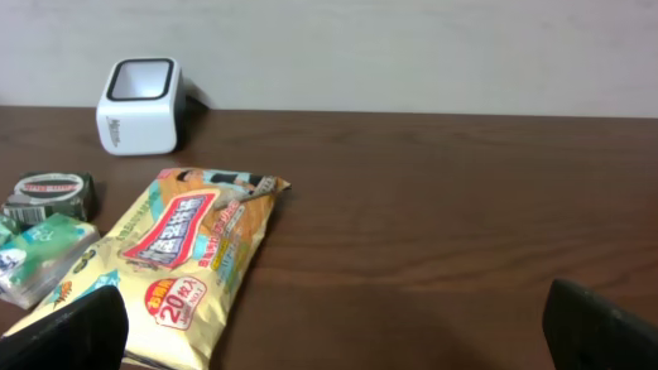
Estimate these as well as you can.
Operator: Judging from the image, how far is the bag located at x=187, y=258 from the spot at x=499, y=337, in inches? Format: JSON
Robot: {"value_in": 8.8}
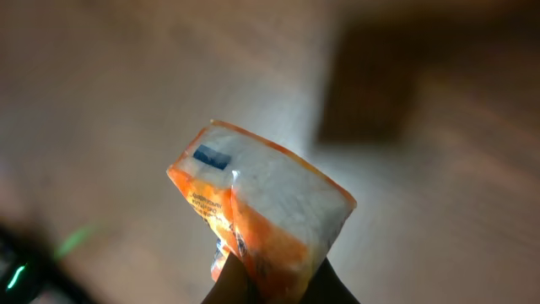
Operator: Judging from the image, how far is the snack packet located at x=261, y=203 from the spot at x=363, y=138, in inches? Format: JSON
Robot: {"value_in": 3.4}
